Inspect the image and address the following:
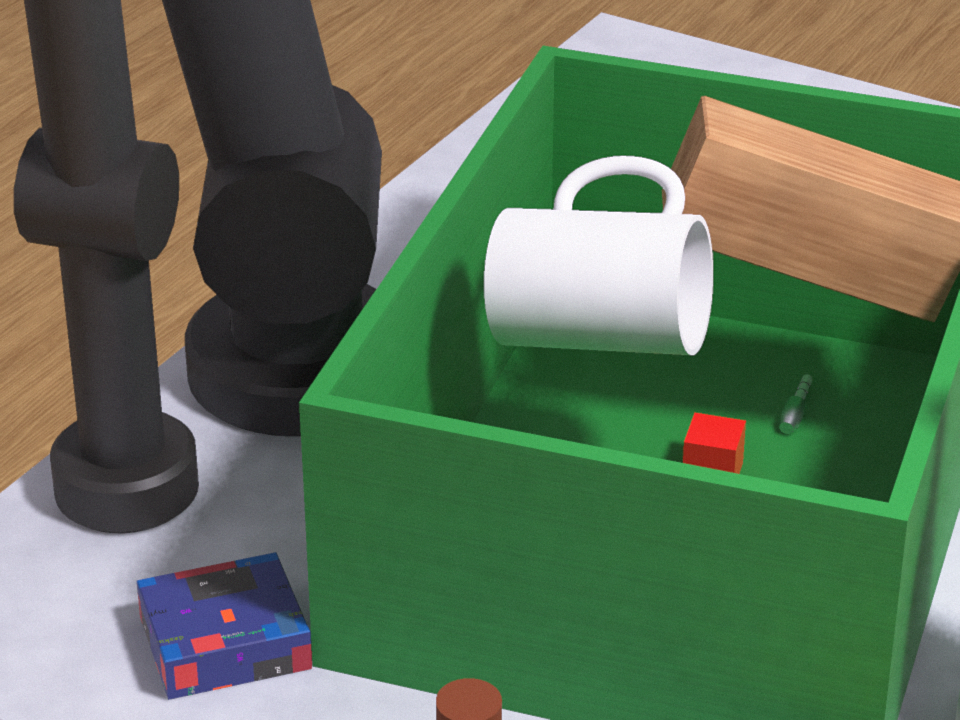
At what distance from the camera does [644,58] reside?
1.922 meters

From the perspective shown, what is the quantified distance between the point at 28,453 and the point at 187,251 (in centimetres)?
41.3

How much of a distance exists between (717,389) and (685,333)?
0.178m

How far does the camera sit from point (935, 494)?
4.250 feet

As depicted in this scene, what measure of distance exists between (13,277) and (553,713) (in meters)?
1.719

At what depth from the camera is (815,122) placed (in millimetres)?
1527

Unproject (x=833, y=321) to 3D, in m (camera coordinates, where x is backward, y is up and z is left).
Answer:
(-1.598, 0.024, -0.220)

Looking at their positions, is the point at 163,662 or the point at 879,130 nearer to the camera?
the point at 163,662

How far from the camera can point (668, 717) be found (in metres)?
1.291

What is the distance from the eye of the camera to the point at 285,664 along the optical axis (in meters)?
1.342

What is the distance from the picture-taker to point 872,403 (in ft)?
5.071

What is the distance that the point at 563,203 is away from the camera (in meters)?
1.398

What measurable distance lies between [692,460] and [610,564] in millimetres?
230

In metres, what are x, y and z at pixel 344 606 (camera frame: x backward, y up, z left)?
(-1.322, -0.127, 0.070)

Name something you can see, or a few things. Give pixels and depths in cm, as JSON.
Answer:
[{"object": "plug", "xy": [795, 407], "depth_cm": 152.1}, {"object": "box", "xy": [223, 625], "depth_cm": 133.9}]

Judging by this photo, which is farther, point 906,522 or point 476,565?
point 476,565

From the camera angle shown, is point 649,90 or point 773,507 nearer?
point 773,507

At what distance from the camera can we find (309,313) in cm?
148.4
